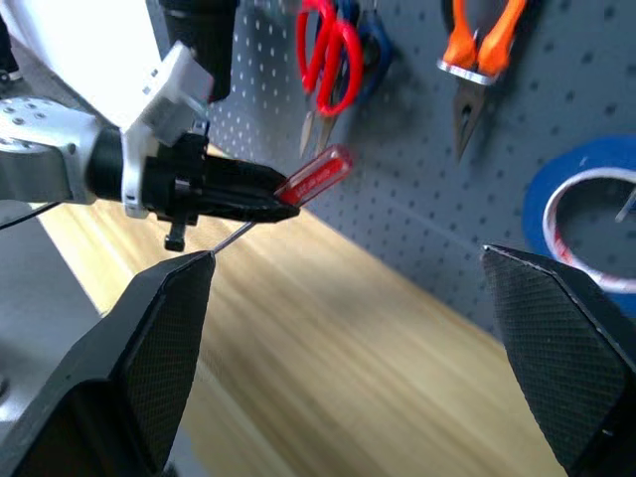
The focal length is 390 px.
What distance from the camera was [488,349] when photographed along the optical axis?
399 millimetres

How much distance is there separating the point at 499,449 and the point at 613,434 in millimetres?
330

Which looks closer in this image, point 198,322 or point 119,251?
point 198,322

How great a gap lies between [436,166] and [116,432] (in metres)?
0.34

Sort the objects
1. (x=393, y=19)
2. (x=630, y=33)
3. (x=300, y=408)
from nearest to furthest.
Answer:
(x=630, y=33)
(x=393, y=19)
(x=300, y=408)

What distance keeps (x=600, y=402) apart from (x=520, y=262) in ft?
0.10

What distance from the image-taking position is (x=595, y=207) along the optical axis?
26.5cm

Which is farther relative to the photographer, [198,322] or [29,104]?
[29,104]

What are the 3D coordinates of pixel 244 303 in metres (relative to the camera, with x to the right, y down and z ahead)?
(-0.078, 0.075, 0.452)

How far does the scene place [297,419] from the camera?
1.179ft

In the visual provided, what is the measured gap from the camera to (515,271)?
0.09 m

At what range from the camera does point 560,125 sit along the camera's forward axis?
0.25 metres

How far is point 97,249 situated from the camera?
522mm

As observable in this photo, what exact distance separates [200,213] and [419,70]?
7.99 inches

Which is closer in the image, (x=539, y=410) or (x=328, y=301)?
(x=539, y=410)

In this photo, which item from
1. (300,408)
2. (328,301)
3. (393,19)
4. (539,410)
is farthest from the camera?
(328,301)

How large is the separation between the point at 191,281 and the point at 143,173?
0.19 m

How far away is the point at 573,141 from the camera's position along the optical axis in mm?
253

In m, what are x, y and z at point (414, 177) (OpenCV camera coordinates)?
(0.099, -0.059, 0.379)

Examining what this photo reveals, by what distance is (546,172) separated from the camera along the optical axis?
27.5 cm

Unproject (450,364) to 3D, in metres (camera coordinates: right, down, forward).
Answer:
(0.138, 0.126, 0.390)

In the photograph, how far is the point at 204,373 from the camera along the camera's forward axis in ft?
1.30

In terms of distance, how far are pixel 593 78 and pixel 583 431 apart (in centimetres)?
23.8
